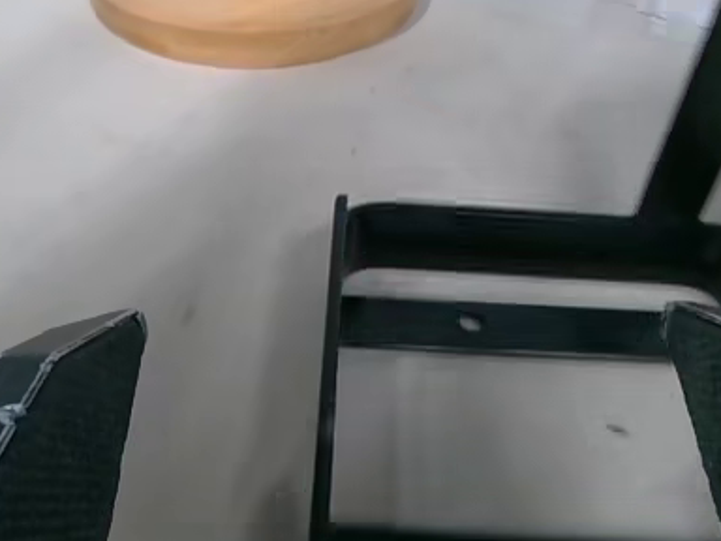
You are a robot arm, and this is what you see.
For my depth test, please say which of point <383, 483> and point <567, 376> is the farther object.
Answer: point <567, 376>
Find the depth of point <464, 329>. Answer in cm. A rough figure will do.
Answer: 17
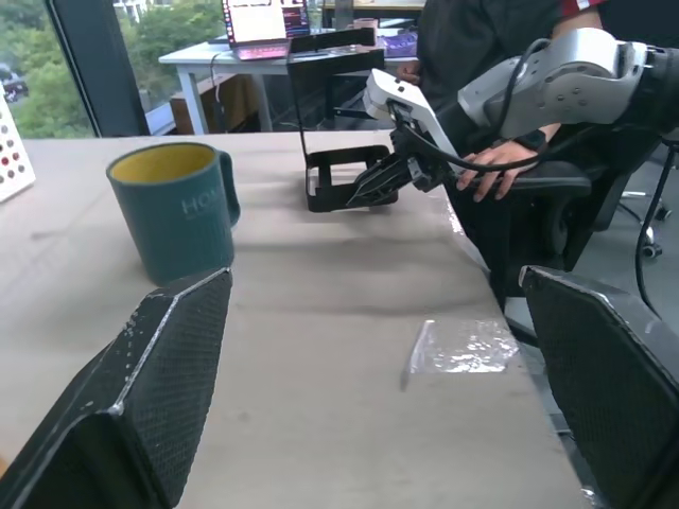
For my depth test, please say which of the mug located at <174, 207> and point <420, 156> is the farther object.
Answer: point <420, 156>
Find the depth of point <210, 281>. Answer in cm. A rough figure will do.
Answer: 8
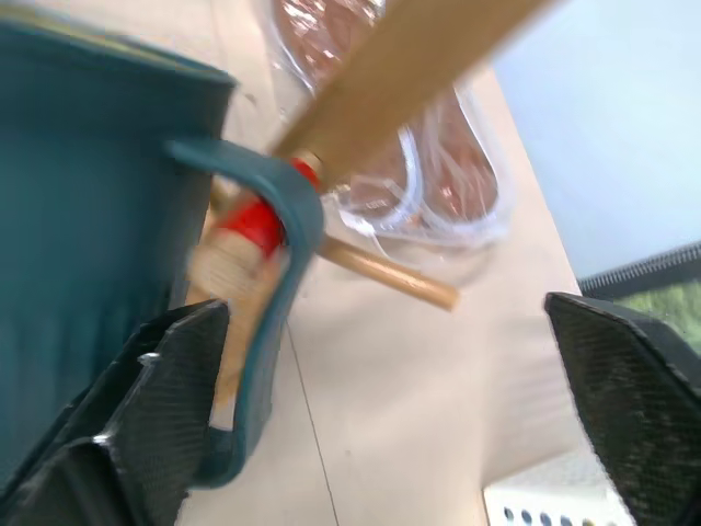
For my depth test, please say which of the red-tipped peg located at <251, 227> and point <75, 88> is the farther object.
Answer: red-tipped peg located at <251, 227>
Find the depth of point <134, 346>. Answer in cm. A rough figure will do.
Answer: 7
